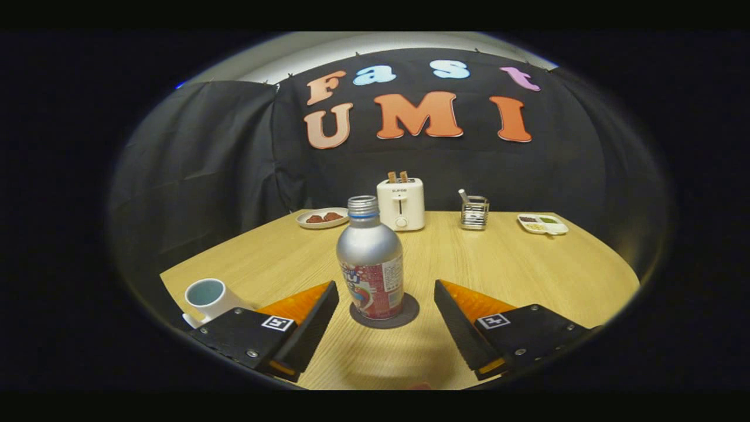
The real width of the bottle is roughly 7.0 centimetres.
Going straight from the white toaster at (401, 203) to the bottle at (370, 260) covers 40.5 centimetres.
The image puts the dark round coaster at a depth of 25.0 centimetres.
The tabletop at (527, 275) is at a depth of 27.6 centimetres.
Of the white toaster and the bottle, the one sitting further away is the white toaster.
